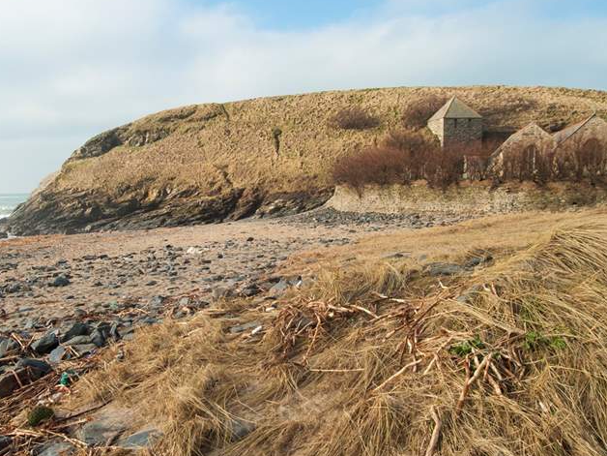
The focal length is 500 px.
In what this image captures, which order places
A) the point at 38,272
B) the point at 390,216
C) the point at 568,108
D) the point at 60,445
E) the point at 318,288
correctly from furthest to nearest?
1. the point at 568,108
2. the point at 390,216
3. the point at 38,272
4. the point at 318,288
5. the point at 60,445

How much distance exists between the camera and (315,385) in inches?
111

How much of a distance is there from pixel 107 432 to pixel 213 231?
15589mm

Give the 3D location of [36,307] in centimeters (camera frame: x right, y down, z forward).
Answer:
(-363, 108, 614)

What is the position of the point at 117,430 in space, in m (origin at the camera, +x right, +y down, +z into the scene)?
(-1.03, 1.12, 2.57)

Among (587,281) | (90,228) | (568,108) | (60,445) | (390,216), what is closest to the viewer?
(60,445)

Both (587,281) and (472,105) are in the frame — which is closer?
(587,281)

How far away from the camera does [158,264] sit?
9.50 meters

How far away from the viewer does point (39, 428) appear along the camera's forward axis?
2.61 m

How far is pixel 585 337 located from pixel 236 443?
1691 millimetres

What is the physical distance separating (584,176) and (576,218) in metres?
11.1

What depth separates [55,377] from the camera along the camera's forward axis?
340cm

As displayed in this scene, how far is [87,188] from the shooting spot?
33277 mm

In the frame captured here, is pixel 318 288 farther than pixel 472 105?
No

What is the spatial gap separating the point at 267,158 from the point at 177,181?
716 cm

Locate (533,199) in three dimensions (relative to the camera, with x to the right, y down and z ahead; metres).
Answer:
(7.52, -0.92, 18.89)

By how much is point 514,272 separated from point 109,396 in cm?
254

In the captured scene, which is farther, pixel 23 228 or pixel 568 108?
pixel 568 108

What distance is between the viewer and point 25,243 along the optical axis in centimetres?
1708

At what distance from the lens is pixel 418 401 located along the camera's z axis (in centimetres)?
241

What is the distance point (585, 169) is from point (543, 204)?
1776 millimetres

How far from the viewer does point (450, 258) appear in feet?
14.9

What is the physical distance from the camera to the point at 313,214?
23.3 metres
